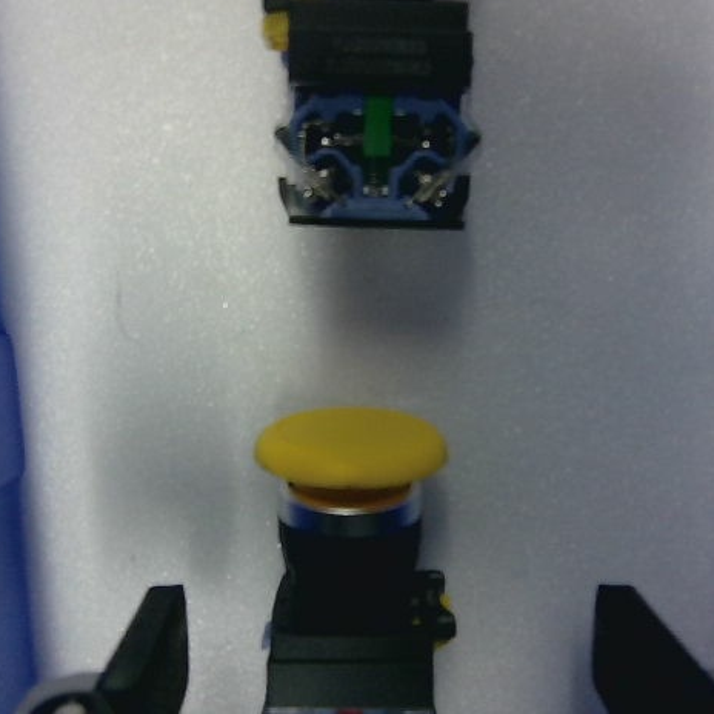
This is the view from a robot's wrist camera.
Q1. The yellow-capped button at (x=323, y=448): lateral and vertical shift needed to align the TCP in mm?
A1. Left: 16 mm / up: 37 mm

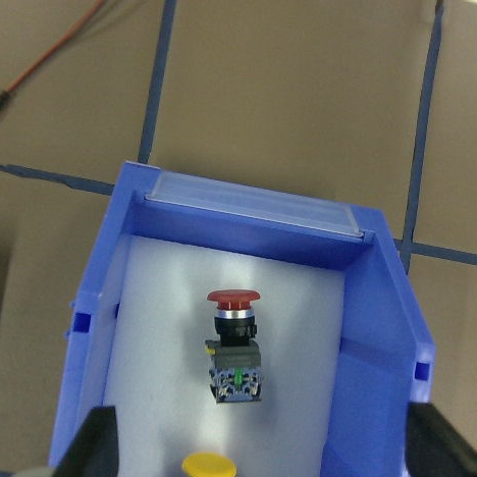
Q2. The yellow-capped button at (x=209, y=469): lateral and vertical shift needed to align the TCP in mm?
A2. Left: 23 mm / down: 113 mm

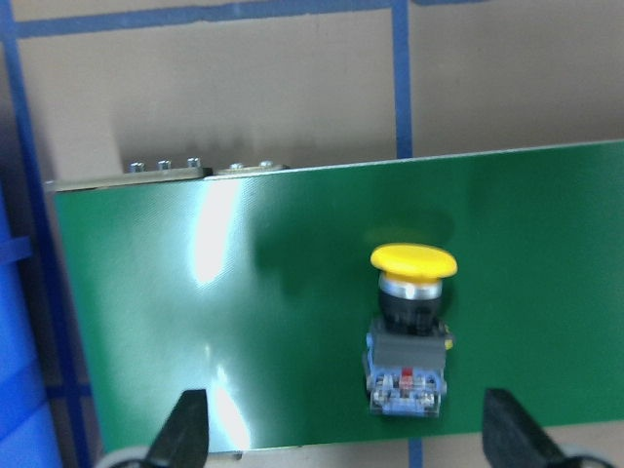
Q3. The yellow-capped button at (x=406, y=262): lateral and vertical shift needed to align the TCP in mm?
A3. Right: 31 mm / up: 39 mm

